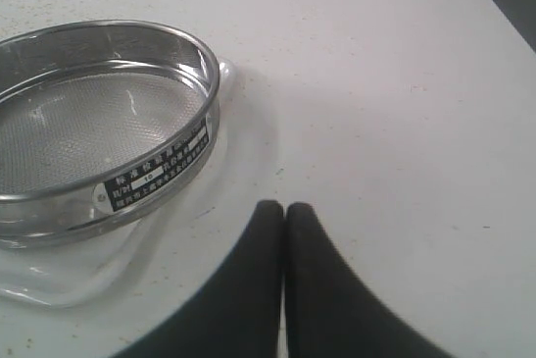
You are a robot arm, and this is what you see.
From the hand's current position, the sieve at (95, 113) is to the left.
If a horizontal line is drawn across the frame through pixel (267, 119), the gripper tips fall below it.
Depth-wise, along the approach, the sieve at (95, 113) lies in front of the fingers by 270 millimetres.
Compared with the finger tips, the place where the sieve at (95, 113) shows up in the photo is higher.
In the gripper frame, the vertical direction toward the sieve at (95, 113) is down.
